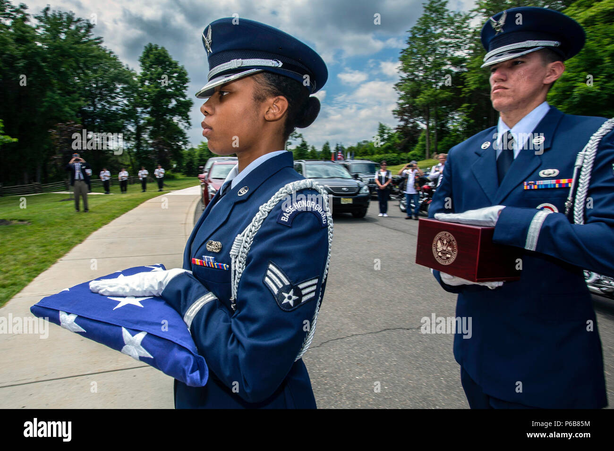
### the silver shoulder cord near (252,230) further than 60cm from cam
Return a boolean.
True

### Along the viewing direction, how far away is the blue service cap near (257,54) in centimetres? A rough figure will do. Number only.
101

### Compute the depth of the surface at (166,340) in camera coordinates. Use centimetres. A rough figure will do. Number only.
81

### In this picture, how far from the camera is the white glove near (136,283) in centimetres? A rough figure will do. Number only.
92

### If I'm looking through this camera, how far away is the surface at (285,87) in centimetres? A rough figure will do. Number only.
102

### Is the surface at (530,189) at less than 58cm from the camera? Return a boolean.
False

